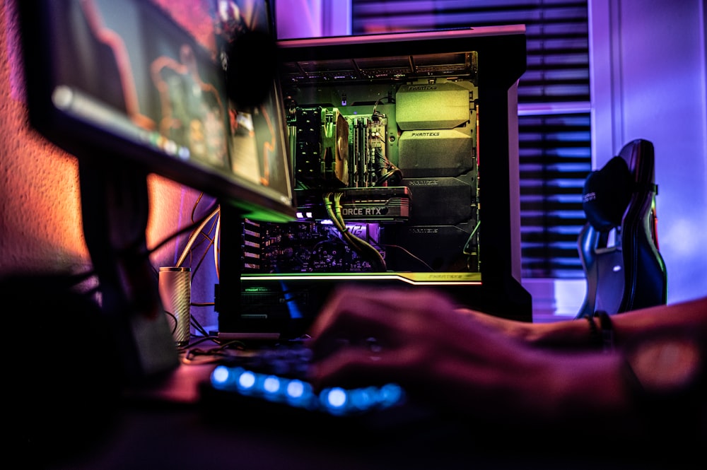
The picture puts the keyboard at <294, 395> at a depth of 0.6 m.
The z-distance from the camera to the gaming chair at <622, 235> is 2.1 m.
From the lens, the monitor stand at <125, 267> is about 0.8 m away.
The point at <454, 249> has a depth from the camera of 1.7 m.
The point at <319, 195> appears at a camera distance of 1.6 m.
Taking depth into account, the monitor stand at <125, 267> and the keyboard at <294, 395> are 0.3 m apart.
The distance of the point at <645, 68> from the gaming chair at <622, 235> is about 1.4 m.
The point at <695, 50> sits 3.0 m from the camera.
